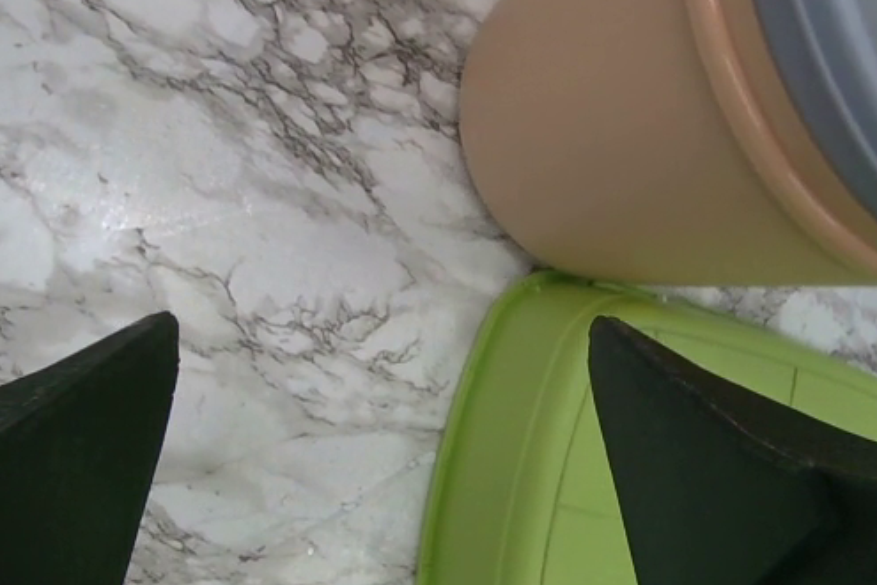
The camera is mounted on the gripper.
- Is the green container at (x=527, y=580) leftwards compared to the claw? (Y/N)
= N
- How far is the green container in front of your fingers, counting only the gripper's forward direction, in m? Leave out the unit.
= 0.012
